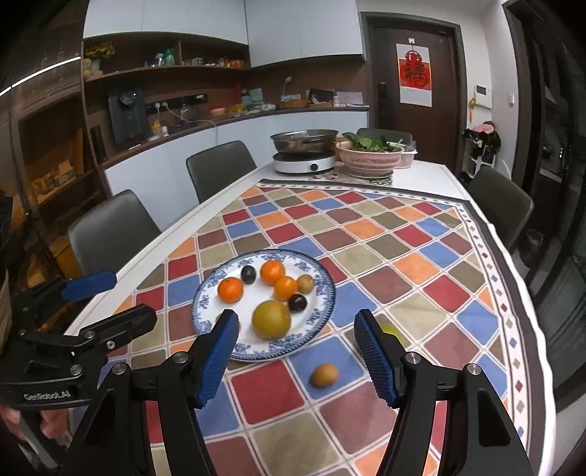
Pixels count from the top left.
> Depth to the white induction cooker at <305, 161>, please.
0.752 metres.
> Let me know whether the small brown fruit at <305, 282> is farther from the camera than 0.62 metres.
No.
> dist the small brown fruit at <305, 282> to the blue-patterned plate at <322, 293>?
0.030 metres.
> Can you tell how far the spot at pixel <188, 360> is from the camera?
0.074 metres.
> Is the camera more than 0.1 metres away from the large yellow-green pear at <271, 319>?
Yes.
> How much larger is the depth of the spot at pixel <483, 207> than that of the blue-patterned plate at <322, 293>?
0.217 metres.
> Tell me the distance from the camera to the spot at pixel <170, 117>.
1.250 metres.
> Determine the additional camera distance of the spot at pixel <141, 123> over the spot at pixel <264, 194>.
0.340 metres.
